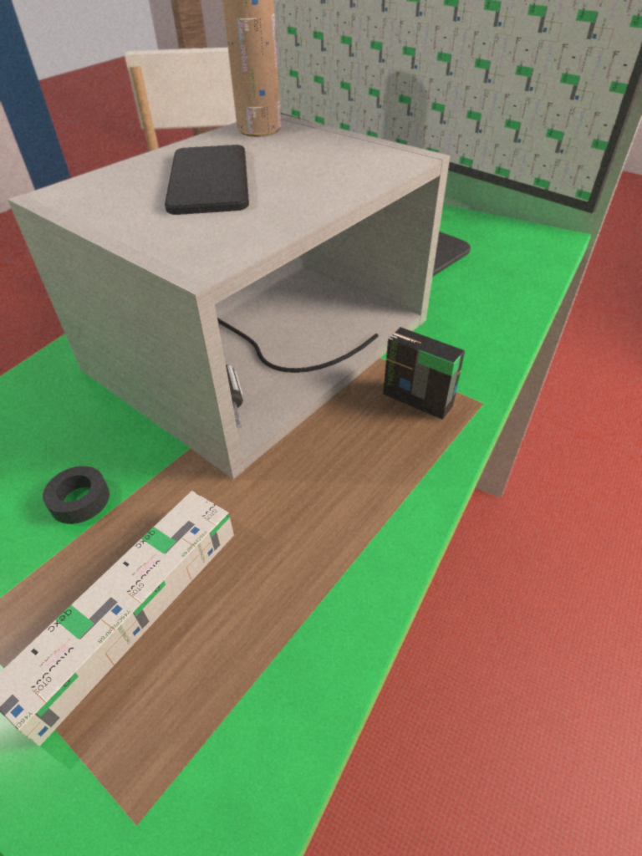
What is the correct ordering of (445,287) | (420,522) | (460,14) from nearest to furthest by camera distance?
1. (420,522)
2. (460,14)
3. (445,287)

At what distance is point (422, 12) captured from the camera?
644 millimetres

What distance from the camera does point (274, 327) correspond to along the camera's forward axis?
0.695 meters

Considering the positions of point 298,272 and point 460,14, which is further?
point 298,272

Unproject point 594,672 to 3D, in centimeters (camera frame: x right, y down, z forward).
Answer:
(56.0, 50.0, 109.4)

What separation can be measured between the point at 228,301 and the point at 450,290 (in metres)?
0.321

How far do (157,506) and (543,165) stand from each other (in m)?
0.587

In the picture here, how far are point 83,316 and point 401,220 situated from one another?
38.0cm

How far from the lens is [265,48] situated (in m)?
0.572

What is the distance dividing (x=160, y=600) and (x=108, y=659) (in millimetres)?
54

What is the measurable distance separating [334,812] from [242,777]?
729mm

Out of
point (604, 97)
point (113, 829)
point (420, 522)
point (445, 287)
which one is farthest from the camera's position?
point (445, 287)

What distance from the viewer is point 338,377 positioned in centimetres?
62.2

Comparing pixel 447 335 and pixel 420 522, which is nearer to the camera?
pixel 420 522

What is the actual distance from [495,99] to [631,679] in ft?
3.575

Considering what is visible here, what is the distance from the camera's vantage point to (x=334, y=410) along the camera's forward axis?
60.6 centimetres

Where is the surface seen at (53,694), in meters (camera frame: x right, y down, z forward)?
(-0.181, 0.180, 0.361)

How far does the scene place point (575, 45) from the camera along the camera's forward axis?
0.553m

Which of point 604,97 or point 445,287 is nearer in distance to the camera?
point 604,97

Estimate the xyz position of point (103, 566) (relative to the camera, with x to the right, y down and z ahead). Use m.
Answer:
(-0.191, 0.122, 0.470)

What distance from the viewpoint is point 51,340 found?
193.0 centimetres

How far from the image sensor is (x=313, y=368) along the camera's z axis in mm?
627

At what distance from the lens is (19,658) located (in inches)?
14.89
